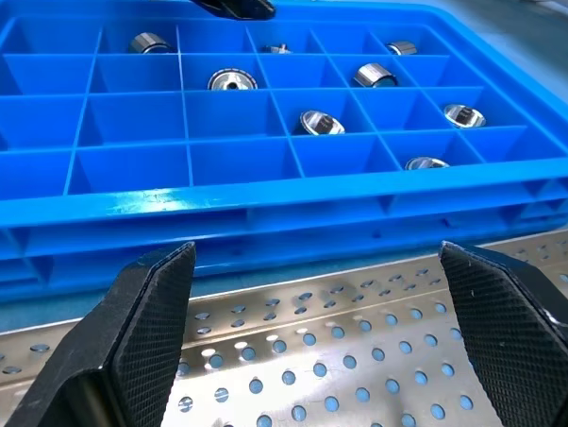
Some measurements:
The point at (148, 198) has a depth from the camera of 13.8 cm.
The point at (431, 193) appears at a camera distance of 18.4 cm.
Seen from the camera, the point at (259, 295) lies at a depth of 14.8 cm.
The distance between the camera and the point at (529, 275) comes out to 7.4 cm.
